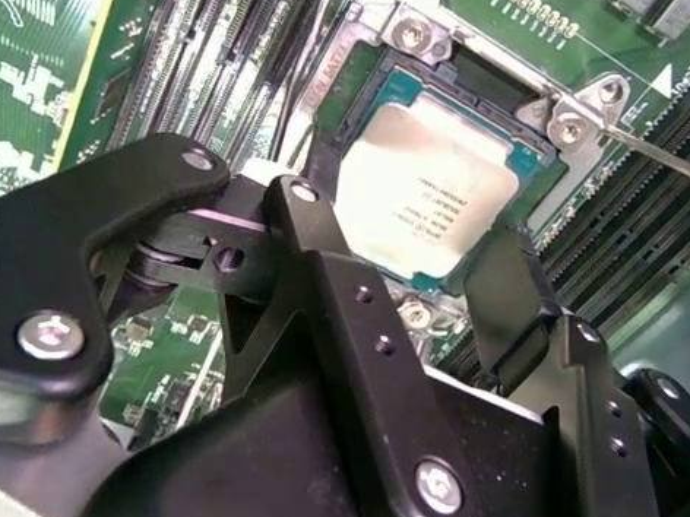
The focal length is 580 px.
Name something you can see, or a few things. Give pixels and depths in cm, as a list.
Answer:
- socket [389, 41]: 13.2 cm
- chip [423, 189]: 15.0 cm

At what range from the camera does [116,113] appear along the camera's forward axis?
0.143 m

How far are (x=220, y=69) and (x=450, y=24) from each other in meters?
0.056

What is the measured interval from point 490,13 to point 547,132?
0.032 metres

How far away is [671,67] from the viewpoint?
136mm

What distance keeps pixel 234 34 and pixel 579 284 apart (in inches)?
4.71

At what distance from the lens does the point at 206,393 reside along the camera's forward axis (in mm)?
210

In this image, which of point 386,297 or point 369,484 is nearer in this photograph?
point 369,484

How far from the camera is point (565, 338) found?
111 millimetres

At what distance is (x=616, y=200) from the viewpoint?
15.3 cm

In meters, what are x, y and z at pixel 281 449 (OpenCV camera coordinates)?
(-0.007, 0.021, 0.066)

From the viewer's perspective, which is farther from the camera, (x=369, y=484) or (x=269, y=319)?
(x=269, y=319)

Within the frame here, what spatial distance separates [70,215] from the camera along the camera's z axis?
0.080 metres

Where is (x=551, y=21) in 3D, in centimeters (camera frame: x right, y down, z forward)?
(4.8, -5.6, 13.2)

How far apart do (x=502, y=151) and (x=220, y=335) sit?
0.109 meters

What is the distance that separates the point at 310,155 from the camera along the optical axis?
0.143 m

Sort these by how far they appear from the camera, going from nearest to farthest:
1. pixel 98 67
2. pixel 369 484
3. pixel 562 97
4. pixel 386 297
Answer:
pixel 369 484 < pixel 386 297 < pixel 98 67 < pixel 562 97

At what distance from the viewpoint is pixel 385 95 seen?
139 mm
